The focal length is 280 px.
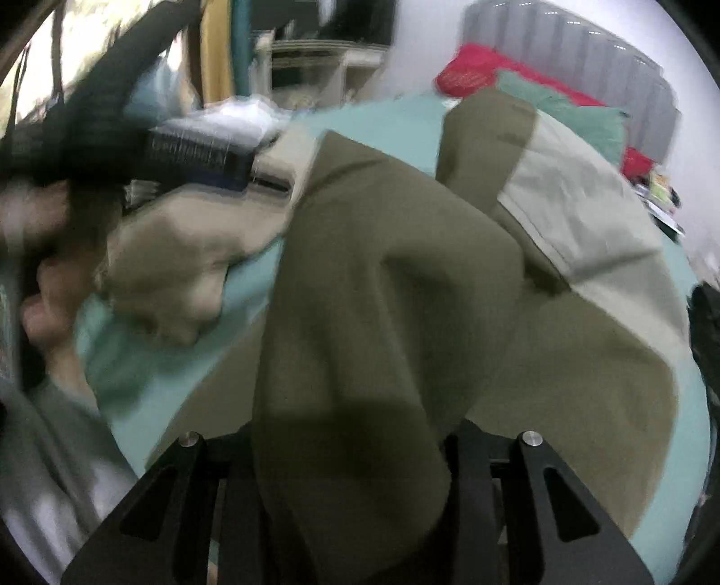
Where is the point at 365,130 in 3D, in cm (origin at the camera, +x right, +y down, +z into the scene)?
(1.8, -41.6, 59.6)

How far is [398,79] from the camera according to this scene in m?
1.489

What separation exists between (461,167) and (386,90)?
79.91 inches

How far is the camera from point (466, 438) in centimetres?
6.5

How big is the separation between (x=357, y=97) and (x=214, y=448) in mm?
2108

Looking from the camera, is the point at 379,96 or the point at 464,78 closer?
the point at 464,78

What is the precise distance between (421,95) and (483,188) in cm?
129.6

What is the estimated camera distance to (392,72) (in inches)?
57.79

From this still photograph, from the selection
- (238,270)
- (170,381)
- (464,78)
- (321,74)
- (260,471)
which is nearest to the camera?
(260,471)

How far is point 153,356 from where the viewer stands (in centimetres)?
20.0

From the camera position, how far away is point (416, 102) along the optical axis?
37.28 inches

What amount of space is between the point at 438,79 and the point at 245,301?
142.4 centimetres

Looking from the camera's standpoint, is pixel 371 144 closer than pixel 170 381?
No

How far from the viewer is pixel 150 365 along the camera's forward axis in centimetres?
19.4

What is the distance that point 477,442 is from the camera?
63mm

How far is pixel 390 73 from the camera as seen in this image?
147.6 cm

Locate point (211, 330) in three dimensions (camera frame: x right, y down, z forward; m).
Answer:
(-0.132, 0.029, 0.225)
